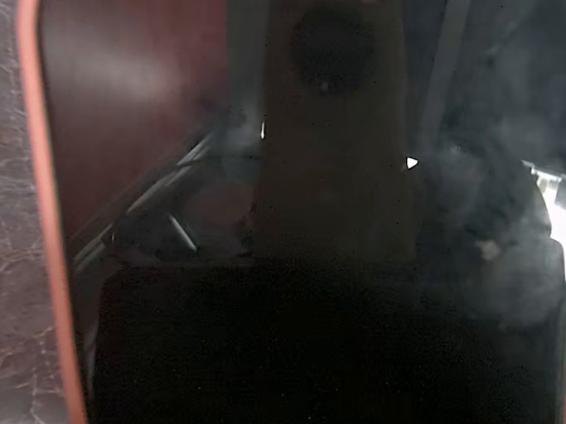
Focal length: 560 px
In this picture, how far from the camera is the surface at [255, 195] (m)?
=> 0.076 m
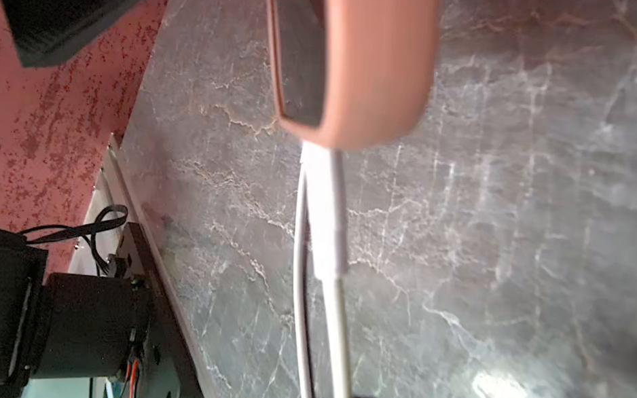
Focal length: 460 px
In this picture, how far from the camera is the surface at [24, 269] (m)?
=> 0.281 m
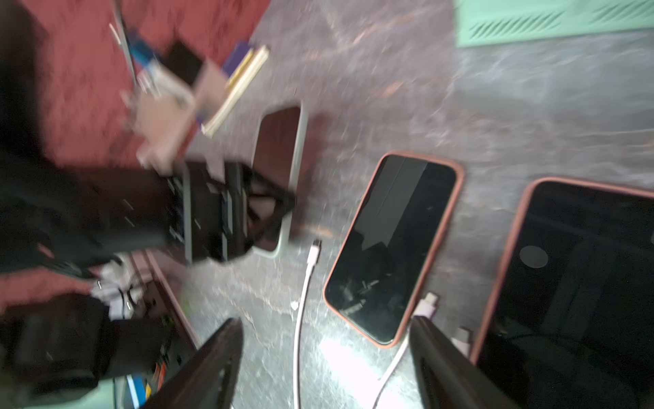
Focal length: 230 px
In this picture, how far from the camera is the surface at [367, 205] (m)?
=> 0.219 m
